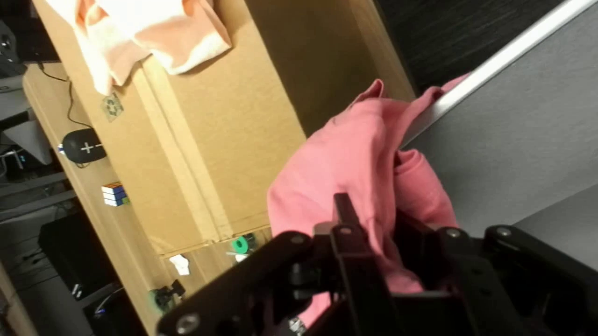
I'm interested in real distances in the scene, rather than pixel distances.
How far is the spot at 218,230 to the spot at 462,49? 40.6 inches
How far away from the viewer does the spot at 240,91 sit? 13.9 inches
Find the distance between the spot at 7,211 and the camera. 99.5 inches
Tell me the distance between the camera and the spot at 145,104. 17.6 inches
Need to know the nearer one: the spot at 131,48 or the spot at 462,49. The spot at 131,48
